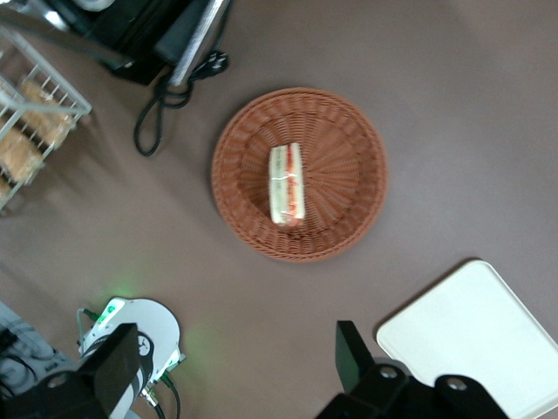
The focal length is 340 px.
**Question:** Need the farther of the sandwich seen at column 287, row 183 and the spot at pixel column 122, row 163 from the camera.
[A] the spot at pixel column 122, row 163 [B] the sandwich seen at column 287, row 183
**Answer:** [A]

**Question:** Using depth, how far is the spot at pixel column 122, row 163 from the basket seen at column 349, row 167?
[A] 27.8 cm [B] 42.2 cm
**Answer:** [B]

**Question:** From where this photo was taken, how far away is the spot at pixel column 219, row 128?
[A] 19.8 cm [B] 61.1 cm [C] 107.3 cm [D] 34.8 cm
**Answer:** [B]

**Question:** How far back from the lens is the spot at pixel column 106, row 57?
[A] 64.9 cm [B] 42.8 cm
**Answer:** [B]

**Question:** Which one is more distant from the lens: the spot at pixel column 6, row 251 or the spot at pixel column 526, row 130?
[A] the spot at pixel column 526, row 130 [B] the spot at pixel column 6, row 251
**Answer:** [B]

